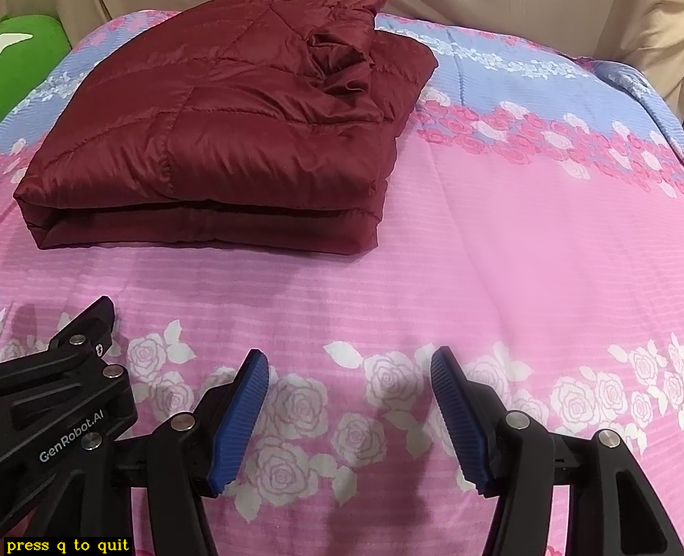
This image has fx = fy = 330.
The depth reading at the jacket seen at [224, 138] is 12 cm.
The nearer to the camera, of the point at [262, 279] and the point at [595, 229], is the point at [262, 279].
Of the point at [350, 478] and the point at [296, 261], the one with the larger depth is the point at [296, 261].
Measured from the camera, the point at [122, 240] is 16 cm away.
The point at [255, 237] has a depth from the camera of 15 cm.
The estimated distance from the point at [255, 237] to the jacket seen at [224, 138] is 5 cm.
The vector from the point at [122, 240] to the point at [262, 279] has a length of 9 cm.
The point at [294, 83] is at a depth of 14 cm.
